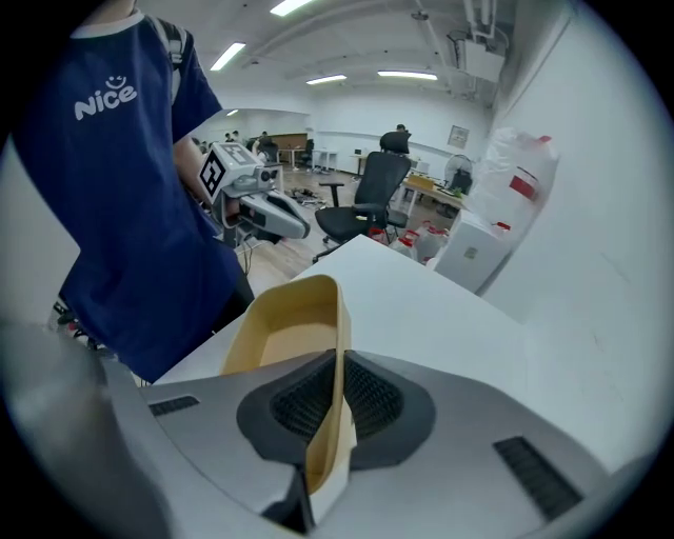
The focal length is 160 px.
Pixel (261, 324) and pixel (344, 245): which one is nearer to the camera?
pixel (261, 324)
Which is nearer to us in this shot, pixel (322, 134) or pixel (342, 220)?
pixel (342, 220)
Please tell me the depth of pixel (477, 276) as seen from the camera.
~699 millimetres
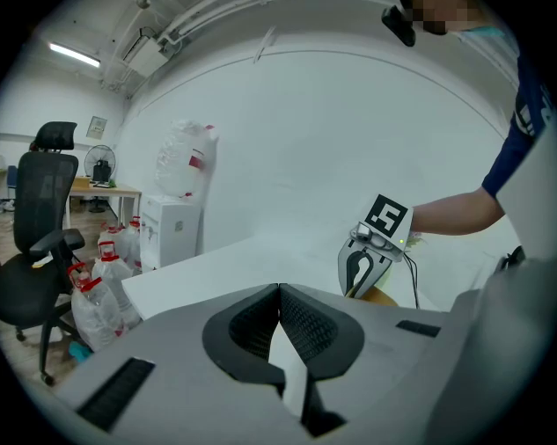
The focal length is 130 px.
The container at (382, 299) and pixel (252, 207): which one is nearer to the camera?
the container at (382, 299)
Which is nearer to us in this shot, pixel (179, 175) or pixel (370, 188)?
pixel (370, 188)
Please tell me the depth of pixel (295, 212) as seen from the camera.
~662 millimetres
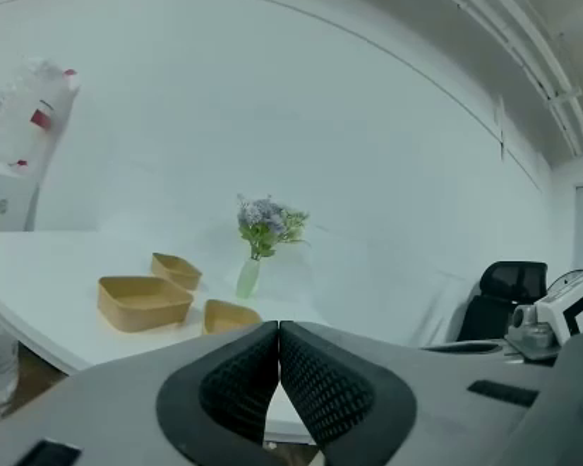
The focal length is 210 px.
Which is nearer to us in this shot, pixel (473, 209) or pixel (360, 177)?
pixel (360, 177)
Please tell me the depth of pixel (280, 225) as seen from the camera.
~606 millimetres
